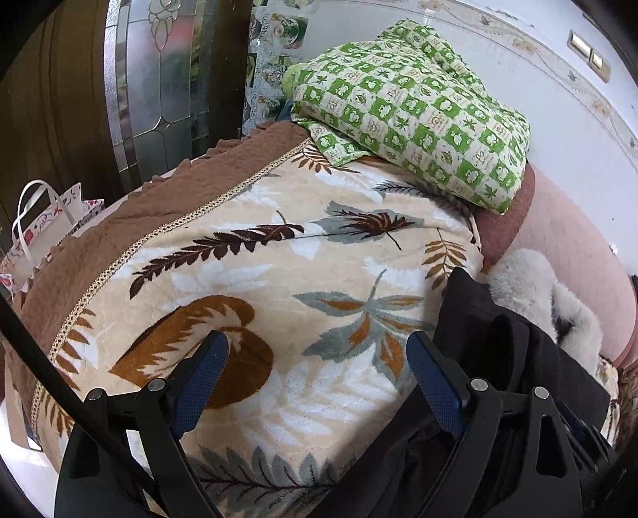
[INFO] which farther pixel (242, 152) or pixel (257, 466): pixel (242, 152)
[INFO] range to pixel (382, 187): 17 in
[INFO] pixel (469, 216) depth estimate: 18 in
